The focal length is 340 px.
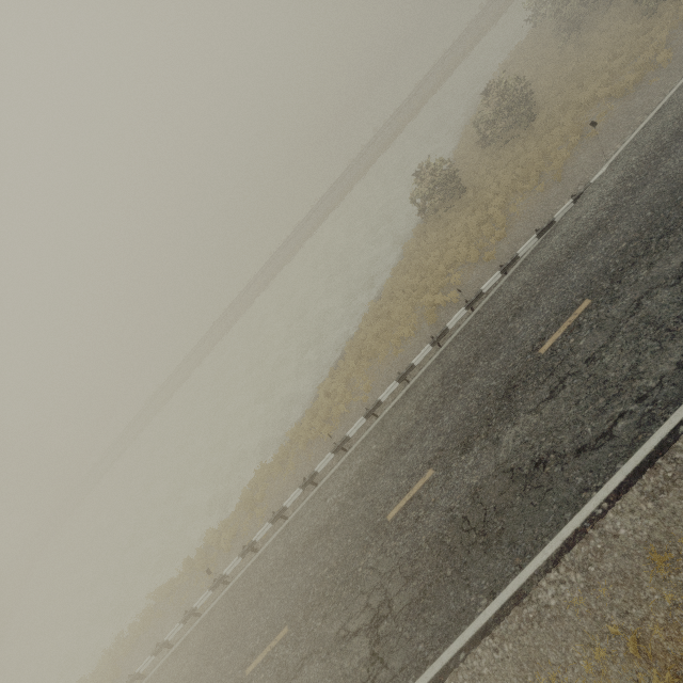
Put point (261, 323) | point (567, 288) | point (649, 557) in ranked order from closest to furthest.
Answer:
point (649, 557), point (567, 288), point (261, 323)

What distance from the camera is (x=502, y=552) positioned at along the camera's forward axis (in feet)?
28.7

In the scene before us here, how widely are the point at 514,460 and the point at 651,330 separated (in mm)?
5043

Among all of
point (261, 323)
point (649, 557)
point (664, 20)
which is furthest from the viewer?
point (261, 323)

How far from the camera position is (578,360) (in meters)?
10.0

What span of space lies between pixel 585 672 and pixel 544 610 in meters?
1.08

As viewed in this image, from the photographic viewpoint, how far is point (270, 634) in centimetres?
1204

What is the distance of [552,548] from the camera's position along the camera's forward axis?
812 centimetres

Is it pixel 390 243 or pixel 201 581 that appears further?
pixel 390 243

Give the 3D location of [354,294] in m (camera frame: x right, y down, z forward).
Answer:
(0.93, -3.32, 23.86)

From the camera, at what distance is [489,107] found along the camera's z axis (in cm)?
1931

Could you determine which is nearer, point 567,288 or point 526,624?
point 526,624

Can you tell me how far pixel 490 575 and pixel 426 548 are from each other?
190 cm

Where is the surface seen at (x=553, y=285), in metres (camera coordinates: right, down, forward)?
(7.51, -1.99, 12.10)

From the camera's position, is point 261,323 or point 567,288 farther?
point 261,323

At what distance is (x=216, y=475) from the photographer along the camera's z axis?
2328 centimetres

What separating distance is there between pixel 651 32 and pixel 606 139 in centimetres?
703

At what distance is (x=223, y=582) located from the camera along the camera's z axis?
15.1 metres
